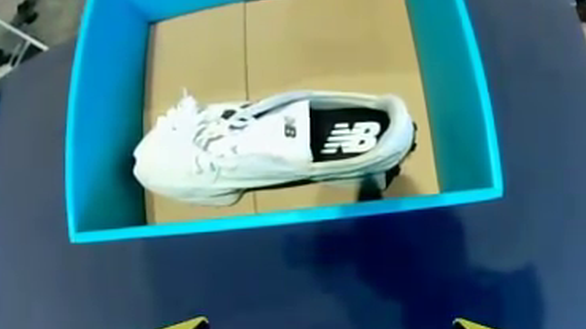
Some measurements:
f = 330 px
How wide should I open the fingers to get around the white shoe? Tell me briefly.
Somewhere near 79 millimetres.
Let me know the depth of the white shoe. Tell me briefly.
Approximately 268 millimetres.
